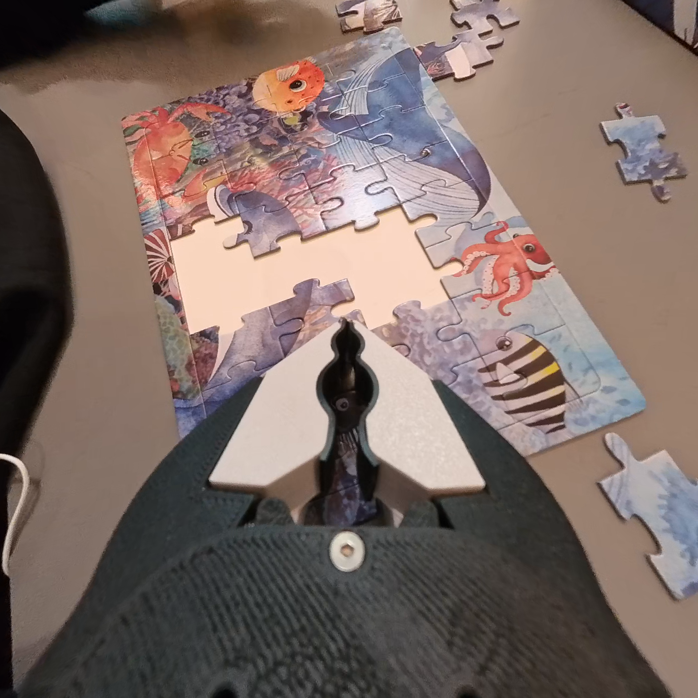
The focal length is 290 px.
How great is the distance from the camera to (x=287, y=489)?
0.216ft

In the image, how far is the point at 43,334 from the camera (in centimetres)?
16.0

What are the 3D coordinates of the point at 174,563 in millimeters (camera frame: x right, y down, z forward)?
(-29, 35, 48)

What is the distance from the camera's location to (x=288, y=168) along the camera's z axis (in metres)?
0.19

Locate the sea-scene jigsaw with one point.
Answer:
[377,158]

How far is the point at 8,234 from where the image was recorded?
166 millimetres

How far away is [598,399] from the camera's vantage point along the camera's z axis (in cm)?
13.9

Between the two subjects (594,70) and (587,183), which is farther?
(594,70)

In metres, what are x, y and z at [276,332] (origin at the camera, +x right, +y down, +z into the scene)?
(-0.040, -0.009, 0.160)

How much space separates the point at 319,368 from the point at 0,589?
188 mm

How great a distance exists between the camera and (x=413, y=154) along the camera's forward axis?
0.615ft

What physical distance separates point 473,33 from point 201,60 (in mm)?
206

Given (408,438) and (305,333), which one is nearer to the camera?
(408,438)

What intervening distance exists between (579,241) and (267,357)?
0.602 ft

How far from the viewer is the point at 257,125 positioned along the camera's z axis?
204 mm

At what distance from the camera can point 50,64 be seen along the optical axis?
9.43 inches

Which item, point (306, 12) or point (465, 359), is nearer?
point (465, 359)

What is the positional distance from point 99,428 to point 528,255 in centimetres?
24.8
